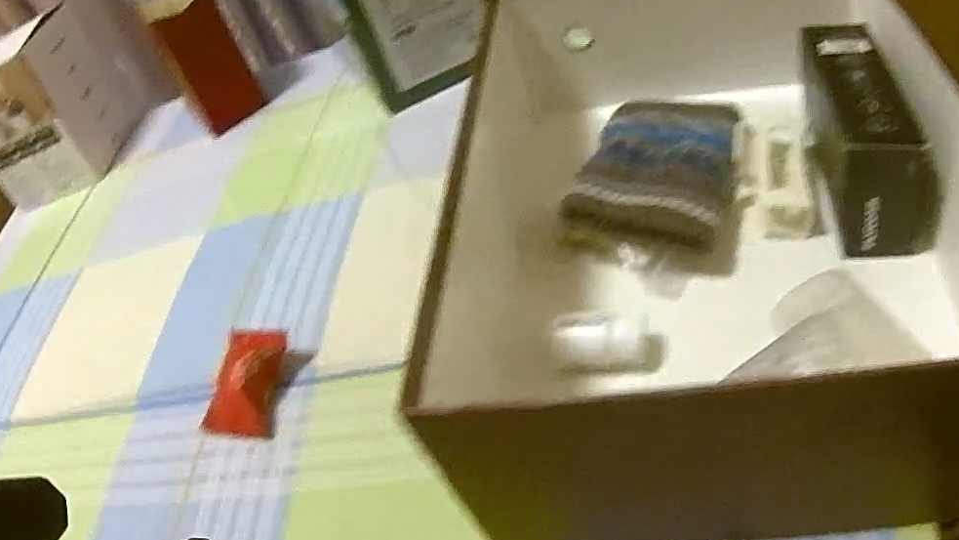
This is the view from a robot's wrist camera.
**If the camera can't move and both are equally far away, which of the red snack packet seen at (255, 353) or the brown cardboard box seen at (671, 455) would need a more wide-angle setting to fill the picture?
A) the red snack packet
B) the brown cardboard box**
B)

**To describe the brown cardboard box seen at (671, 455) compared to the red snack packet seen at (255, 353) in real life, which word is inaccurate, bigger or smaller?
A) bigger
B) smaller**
B)

